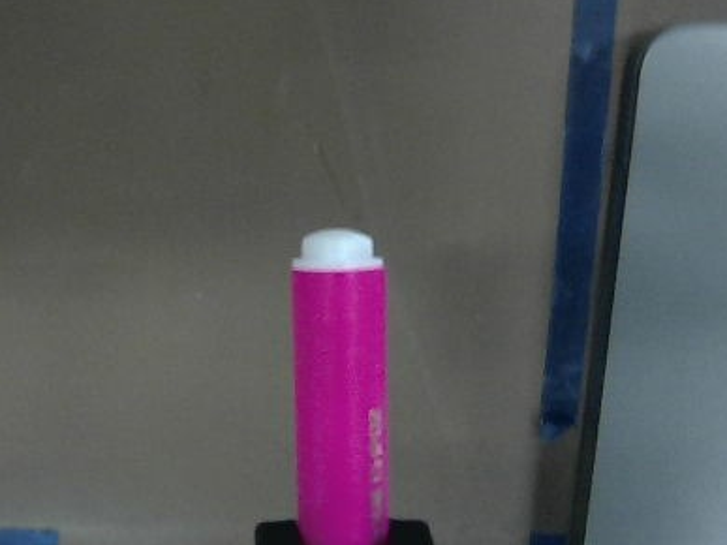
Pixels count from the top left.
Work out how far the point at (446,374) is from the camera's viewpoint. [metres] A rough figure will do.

0.22 m.

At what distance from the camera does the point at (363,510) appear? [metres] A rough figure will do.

0.15 m.

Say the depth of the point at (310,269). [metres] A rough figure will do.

0.15 m.

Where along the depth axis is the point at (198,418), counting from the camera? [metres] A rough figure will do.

0.22 m.

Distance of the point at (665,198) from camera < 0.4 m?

Yes.

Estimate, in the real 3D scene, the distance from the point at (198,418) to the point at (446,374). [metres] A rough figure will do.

0.06 m.

